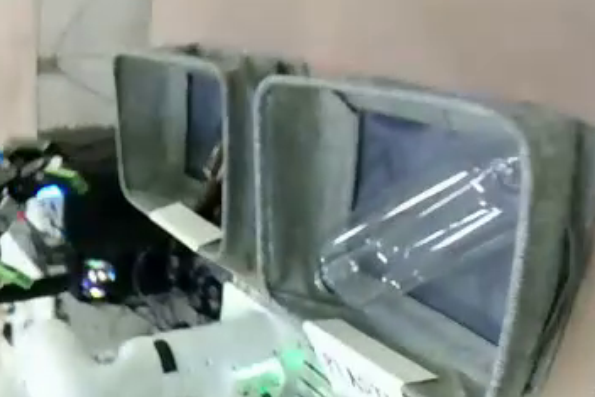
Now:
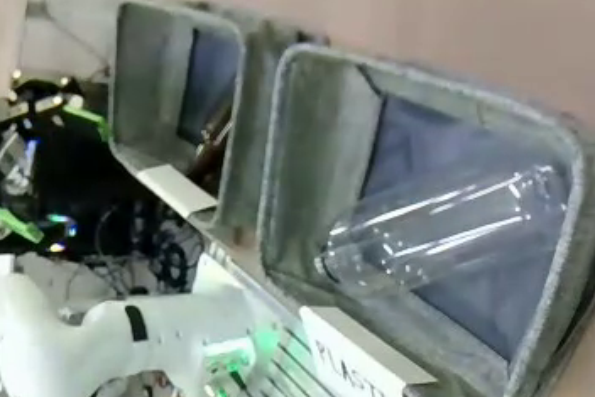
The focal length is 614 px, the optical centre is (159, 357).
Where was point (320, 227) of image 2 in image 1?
[317, 244]
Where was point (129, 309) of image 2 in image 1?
[158, 344]
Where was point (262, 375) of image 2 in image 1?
[293, 394]
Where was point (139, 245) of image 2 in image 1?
[177, 282]
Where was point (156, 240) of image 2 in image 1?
[192, 276]
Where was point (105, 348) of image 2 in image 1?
[138, 383]
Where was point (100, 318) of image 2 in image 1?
[130, 354]
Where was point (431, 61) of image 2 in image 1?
[400, 72]
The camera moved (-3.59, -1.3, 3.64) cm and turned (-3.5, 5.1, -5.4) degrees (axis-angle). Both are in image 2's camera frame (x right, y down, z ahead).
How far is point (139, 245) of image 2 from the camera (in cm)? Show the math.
Match in image 1: (177, 282)
Lens distortion: small
Without the rotation = (177, 282) rotated by (3.5, -5.1, 5.4) degrees = (131, 243)
Disparity in x = 131 - 139 = -8 px, too small to triangulate
Depth by eye ≈ 279.6 cm
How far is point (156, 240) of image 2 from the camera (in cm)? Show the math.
Match in image 1: (192, 276)
Lens distortion: small
Without the rotation = (192, 276) rotated by (3.5, -5.1, 5.4) degrees = (147, 239)
Disparity in x = 147 - 156 = -9 px, too small to triangulate
Depth by eye ≈ 268.4 cm
